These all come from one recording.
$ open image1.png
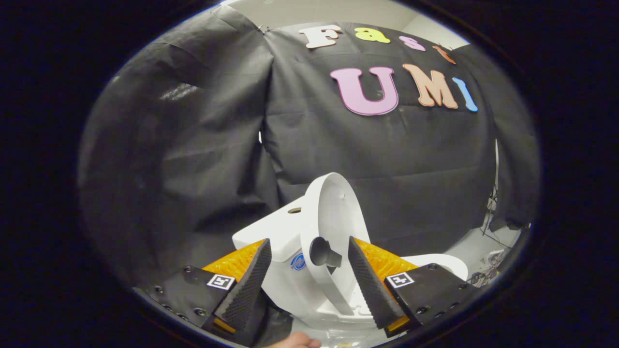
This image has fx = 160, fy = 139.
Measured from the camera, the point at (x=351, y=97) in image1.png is 60.6 cm away.
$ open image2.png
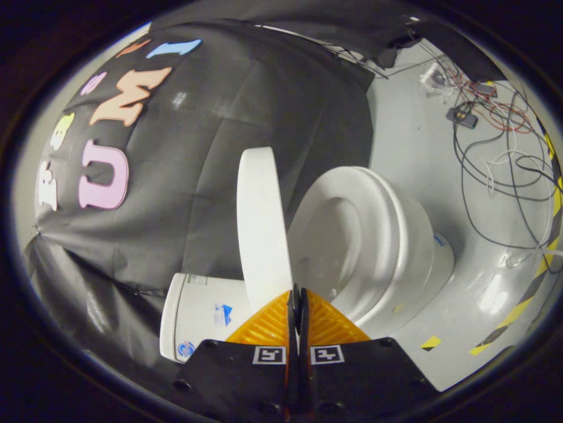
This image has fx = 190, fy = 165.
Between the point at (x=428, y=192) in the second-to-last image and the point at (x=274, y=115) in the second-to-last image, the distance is 83.6 cm.
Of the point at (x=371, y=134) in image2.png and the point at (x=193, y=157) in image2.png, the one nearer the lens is the point at (x=193, y=157) in image2.png.
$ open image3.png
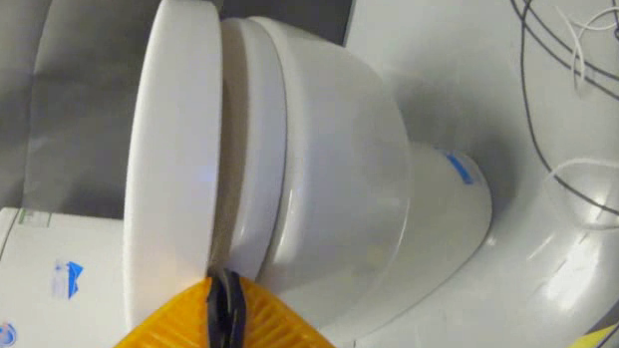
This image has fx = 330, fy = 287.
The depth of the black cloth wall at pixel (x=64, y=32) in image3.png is 43.7 cm.
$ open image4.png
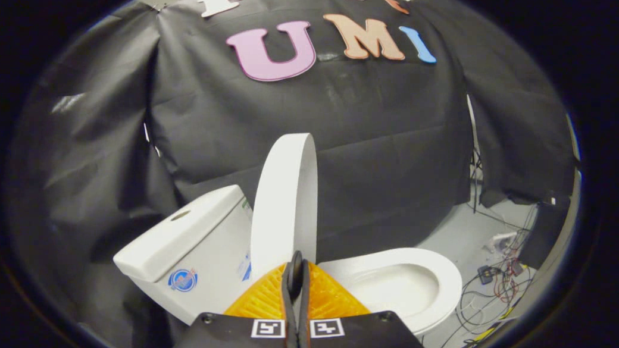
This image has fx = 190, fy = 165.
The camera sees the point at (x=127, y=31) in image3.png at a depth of 49.8 cm.
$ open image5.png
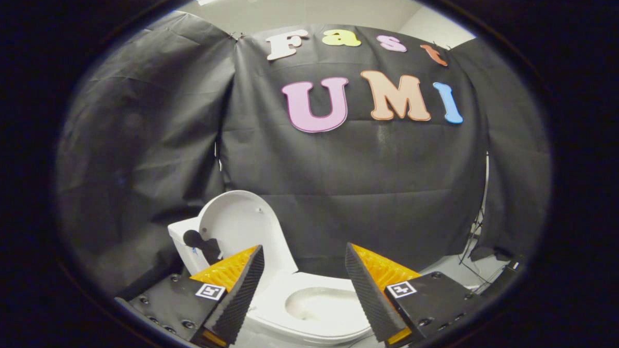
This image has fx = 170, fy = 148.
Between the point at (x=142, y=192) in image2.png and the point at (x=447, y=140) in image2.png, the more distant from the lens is the point at (x=142, y=192) in image2.png.
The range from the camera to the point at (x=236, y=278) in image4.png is 27.1 cm.
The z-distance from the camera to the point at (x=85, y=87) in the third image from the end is 51.3 cm.
